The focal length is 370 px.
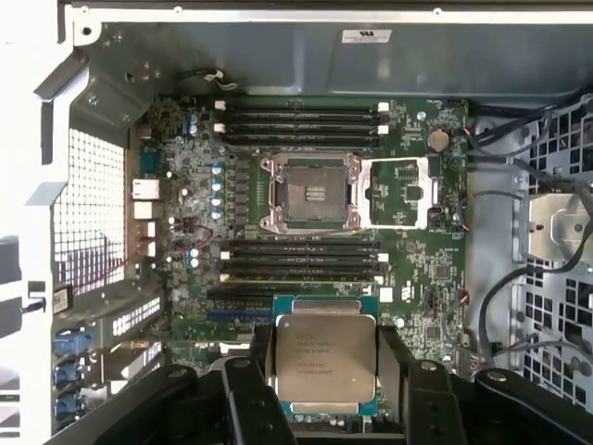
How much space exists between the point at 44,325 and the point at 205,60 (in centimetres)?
20.3

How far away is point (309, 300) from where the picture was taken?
16.2 cm

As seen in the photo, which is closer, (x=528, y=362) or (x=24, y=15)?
(x=24, y=15)

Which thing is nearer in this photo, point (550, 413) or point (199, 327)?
point (550, 413)

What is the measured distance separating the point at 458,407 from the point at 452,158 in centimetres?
30.0

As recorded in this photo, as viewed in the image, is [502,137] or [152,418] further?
[502,137]

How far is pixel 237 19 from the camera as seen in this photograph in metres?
0.20

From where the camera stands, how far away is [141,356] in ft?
0.99

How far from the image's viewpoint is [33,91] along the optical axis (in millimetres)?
199

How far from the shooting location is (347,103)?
1.129 feet

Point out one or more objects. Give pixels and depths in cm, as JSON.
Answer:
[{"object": "green motherboard", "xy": [416, 278], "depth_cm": 35.0}, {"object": "cpu", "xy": [326, 361], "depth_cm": 15.6}]

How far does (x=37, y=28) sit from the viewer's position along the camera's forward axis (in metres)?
0.20

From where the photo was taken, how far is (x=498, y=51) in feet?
0.80

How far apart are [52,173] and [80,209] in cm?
4.1

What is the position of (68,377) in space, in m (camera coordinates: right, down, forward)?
(-0.147, 0.097, 0.233)

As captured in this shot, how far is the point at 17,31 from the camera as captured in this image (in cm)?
19.5

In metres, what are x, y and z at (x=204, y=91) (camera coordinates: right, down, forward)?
(-0.085, -0.124, 0.333)

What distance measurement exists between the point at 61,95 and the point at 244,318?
0.23 m
